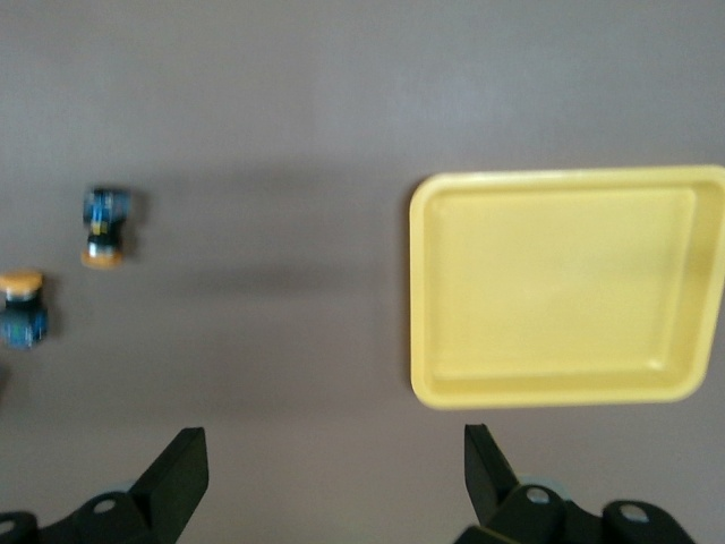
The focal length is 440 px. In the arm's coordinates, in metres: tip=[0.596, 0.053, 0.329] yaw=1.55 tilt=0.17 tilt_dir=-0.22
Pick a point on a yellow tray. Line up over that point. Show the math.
Yellow tray: pixel (566, 289)
Where the gripper would land: (362, 245)
Offset right in the picture ≈ 0.229 m
Offset up in the picture ≈ -0.051 m
Picture right, in the arm's axes = (cos(yaw), sin(yaw)) = (cos(1.55), sin(1.55)) = (0.021, 1.000)
Picture up, in the arm's axes = (-sin(yaw), cos(yaw)) = (-1.000, 0.021)
Move = offset right × picture right + offset up × picture up = 0.229 × (0.021, 1.000) + (-0.051) × (-1.000, 0.021) = (0.056, 0.228) m
New position = tip + move = (0.596, 0.053) + (0.056, 0.228) = (0.652, 0.281) m
Distance to move = √(0.056² + 0.228²) = 0.235 m
Lined up before the move (within 0.02 m)? 0.235 ≥ 0.02, so no
